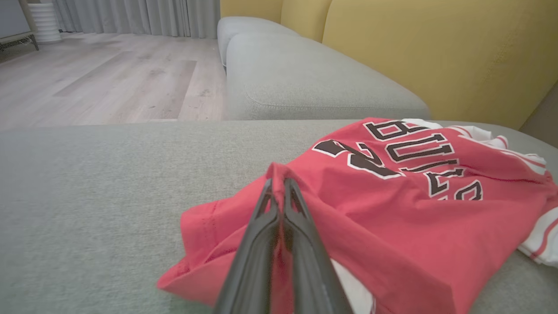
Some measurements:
Query: Calculate the distance from the spot at (x=153, y=167) to the spot at (x=69, y=278). [centimetres]
Result: 11.0 cm
Query: Distance of the spot at (x=153, y=167) from camera < 50 cm?
Result: yes
Query: How do the spot at (x=361, y=90) and the spot at (x=319, y=126) compare, which is closer to the camera?
Result: the spot at (x=319, y=126)
Query: Less than 80 cm between the lens and the spot at (x=124, y=98)?
Result: no
Query: How far is the spot at (x=319, y=126) located from the spot at (x=124, y=98)? [centimetres]
Result: 130.3 cm
Query: Distance between the spot at (x=361, y=90) and the spot at (x=67, y=132) please
[centimetres]
Result: 60.2 cm
Query: Say whether the spot at (x=67, y=132) sits closer to the lens than the spot at (x=320, y=164) does.
Result: no
